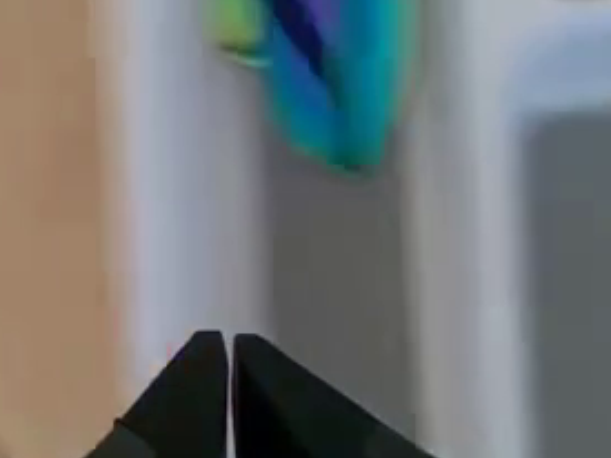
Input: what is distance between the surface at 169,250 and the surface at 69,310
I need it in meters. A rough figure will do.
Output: approximately 0.03 m
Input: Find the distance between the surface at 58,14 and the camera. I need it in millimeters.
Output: approximately 180 mm
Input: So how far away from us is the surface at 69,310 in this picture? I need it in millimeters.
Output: approximately 182 mm
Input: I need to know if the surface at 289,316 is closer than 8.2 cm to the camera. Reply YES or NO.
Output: NO
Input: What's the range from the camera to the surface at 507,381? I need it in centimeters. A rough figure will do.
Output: approximately 17 cm
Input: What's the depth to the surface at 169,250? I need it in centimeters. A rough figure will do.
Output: approximately 17 cm
